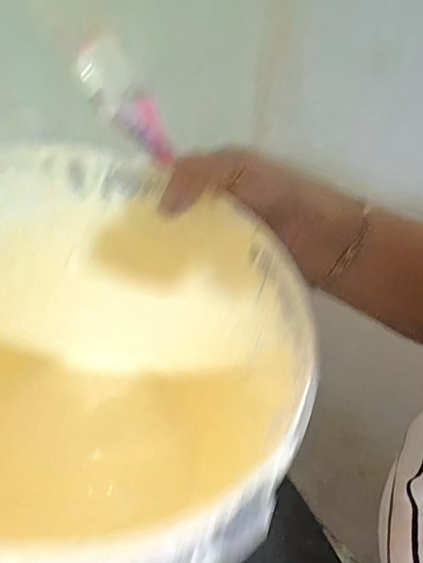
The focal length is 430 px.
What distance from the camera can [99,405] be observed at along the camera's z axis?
345mm

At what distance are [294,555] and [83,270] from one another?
0.419m

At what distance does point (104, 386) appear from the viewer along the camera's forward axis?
347mm

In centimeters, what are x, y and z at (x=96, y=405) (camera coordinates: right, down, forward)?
(-9.2, 9.9, 34.5)

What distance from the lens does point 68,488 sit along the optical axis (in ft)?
1.070

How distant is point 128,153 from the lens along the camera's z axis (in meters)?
0.254

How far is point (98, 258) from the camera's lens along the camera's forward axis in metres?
0.300

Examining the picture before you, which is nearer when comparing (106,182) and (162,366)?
(106,182)

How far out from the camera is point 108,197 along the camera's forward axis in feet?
0.865

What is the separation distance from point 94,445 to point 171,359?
0.090m

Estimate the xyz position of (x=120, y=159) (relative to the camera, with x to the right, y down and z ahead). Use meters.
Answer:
(-0.054, -0.072, 0.255)

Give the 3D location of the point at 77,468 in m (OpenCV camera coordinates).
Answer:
(-0.103, 0.144, 0.332)

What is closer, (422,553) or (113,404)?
(422,553)

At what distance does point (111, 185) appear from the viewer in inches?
10.28

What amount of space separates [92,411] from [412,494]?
9.09 inches

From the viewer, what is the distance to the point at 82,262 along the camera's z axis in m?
0.303

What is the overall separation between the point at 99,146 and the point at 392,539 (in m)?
0.279

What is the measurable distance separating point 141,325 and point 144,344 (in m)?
0.019

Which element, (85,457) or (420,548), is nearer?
(420,548)

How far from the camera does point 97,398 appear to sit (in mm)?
346

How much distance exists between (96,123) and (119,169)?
0.028 metres
